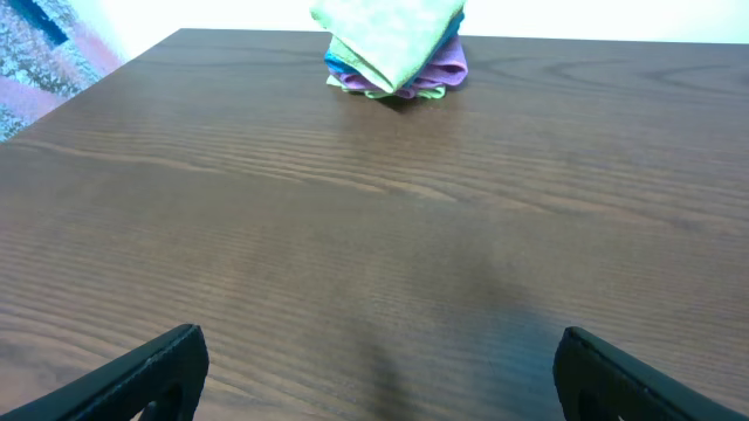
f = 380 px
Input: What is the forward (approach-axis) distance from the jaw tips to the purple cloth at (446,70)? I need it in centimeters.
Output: Counting only the direction the gripper points, the purple cloth is ahead of the jaw tips by 37.6 cm.
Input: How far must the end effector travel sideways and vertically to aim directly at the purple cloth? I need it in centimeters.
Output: To point right at the purple cloth, I need to shift 7.6 cm right and 2.7 cm up.
